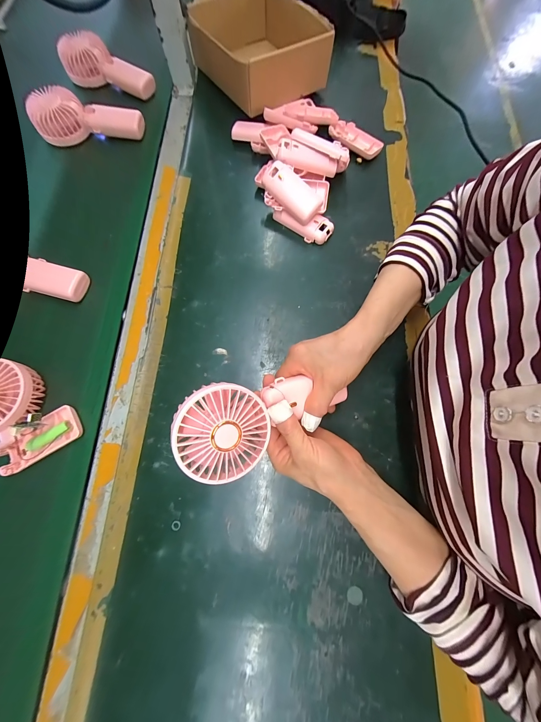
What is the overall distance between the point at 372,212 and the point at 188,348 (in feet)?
1.224

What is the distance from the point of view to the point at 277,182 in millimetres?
375

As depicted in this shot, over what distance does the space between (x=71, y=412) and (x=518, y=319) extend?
458 mm

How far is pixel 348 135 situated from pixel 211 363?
481 mm

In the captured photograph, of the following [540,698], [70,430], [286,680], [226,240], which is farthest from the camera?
[226,240]

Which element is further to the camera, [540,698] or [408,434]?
[408,434]

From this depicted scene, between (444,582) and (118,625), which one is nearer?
(444,582)

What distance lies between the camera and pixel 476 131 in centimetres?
162.5

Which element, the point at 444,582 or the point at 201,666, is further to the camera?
the point at 201,666

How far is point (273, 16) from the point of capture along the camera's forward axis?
50.1cm

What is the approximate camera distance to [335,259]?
0.392 meters

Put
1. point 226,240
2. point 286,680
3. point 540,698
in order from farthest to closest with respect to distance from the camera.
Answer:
point 226,240 → point 286,680 → point 540,698

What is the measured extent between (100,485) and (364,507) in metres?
0.291

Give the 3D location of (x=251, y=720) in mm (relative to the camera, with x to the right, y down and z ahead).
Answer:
(-19, 351, 251)

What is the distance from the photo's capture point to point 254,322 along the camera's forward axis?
14.27 inches

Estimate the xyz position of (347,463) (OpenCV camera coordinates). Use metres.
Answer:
(0.072, 0.095, 0.239)

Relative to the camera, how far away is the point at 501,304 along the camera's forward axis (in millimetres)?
195

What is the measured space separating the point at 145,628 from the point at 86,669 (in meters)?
0.061

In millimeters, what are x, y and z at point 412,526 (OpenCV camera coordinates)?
(131, 152, 236)

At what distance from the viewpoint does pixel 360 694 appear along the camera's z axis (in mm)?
256

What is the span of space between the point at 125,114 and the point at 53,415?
51.3 centimetres

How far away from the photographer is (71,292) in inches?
13.92

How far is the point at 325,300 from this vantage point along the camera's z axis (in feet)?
1.221
